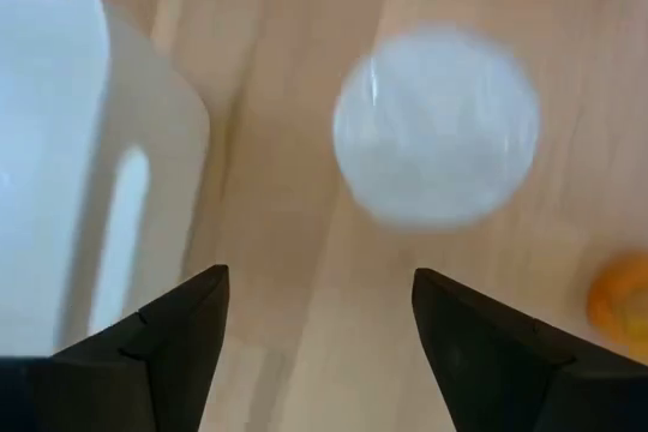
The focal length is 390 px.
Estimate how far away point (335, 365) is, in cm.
15.9
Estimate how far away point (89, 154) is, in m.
0.17
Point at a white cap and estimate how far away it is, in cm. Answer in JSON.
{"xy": [436, 126], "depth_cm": 8.5}
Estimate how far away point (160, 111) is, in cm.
11.4
